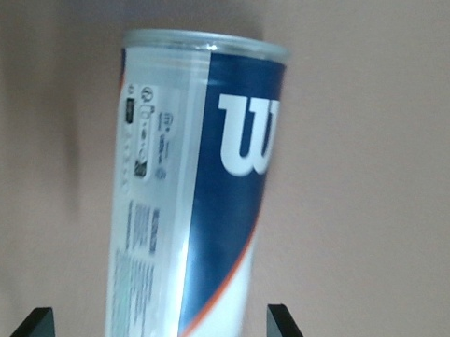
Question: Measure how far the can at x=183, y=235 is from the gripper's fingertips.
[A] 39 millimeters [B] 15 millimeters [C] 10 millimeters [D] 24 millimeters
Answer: A

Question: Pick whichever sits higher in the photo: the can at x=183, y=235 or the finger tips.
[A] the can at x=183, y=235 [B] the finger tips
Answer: A

